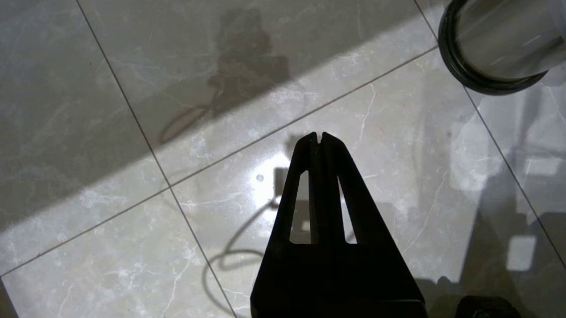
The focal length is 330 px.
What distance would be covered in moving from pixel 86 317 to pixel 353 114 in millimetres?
656

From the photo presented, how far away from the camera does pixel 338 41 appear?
25.70 inches

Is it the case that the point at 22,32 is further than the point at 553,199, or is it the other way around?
the point at 22,32

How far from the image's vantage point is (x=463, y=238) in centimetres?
61.8

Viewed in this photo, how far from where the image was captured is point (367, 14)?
0.656 metres

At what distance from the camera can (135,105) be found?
65.4cm

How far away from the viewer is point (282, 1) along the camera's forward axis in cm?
66.3

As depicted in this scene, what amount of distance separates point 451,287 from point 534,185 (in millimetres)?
259

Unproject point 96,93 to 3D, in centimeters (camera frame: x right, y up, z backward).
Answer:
(-37.0, 13.0, -65.8)

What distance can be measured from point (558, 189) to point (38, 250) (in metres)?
1.028

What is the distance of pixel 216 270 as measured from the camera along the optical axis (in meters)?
0.629

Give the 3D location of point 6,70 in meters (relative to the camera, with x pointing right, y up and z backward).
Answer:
(-0.556, 0.179, -0.670)

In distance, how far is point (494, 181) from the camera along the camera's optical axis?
0.622 meters

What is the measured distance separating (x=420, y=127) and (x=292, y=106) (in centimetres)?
25.4

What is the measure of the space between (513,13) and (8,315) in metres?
1.033

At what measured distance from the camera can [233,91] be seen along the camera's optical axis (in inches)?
25.63

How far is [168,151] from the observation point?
0.646 metres

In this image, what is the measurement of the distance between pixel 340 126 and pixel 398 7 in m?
0.273

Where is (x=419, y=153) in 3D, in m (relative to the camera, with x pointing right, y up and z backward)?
(0.269, 0.011, -0.631)

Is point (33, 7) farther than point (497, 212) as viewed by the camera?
Yes
